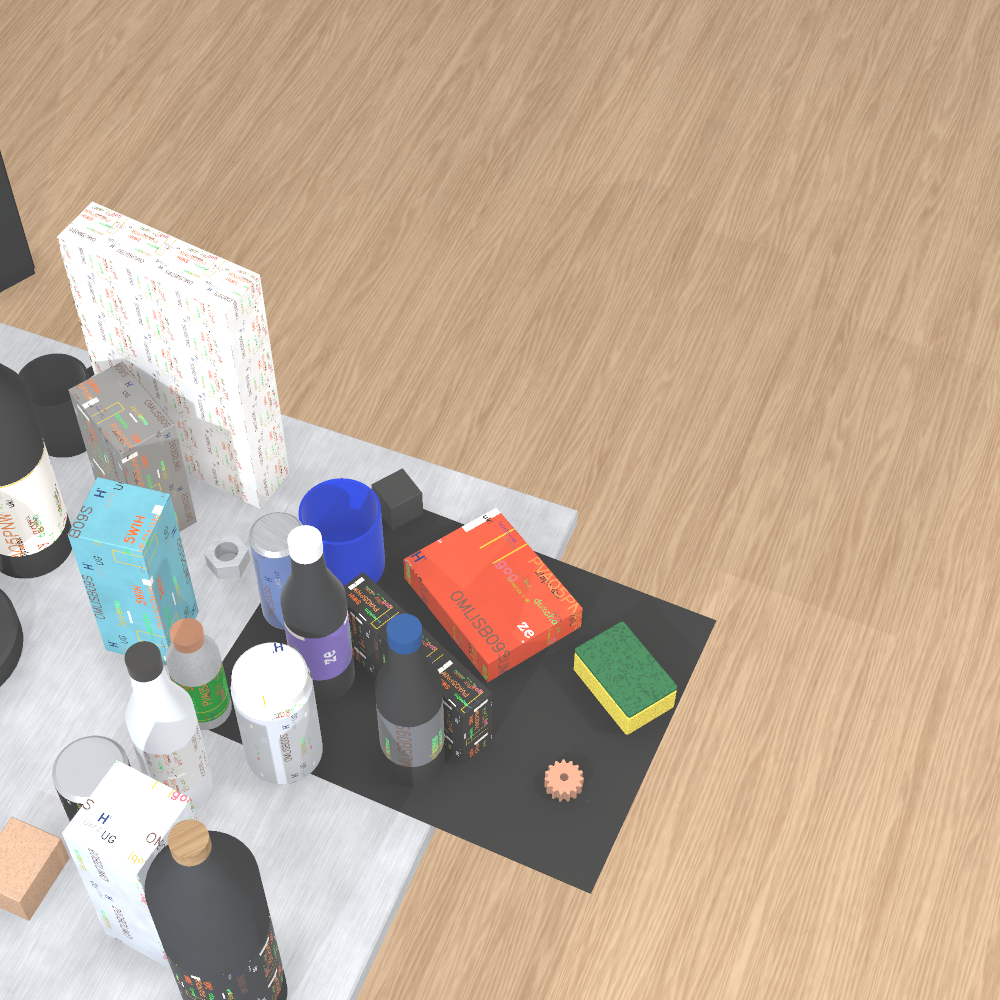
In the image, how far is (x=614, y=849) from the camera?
2335mm

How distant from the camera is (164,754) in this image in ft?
5.099

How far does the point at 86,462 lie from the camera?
1.889 metres

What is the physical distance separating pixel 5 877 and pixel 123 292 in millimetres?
547

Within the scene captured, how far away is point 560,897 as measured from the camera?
2.294 meters

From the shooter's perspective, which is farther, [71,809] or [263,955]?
[71,809]

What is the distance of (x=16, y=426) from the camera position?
64.29 inches

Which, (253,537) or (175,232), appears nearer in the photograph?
(253,537)

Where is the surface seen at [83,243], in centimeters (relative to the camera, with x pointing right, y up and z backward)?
(-39.0, 24.0, -165.8)

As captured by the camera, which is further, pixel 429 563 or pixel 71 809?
pixel 429 563

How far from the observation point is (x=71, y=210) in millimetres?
3032

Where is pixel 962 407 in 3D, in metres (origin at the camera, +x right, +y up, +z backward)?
(0.727, 0.145, -2.784)

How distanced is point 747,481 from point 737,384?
0.632ft

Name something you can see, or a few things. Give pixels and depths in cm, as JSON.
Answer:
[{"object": "bottle", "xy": [317, 615], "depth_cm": 160.0}]

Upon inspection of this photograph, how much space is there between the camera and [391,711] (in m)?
1.554

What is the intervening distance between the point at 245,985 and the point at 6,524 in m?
0.547

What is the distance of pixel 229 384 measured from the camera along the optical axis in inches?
66.89

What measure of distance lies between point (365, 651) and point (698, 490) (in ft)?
3.537
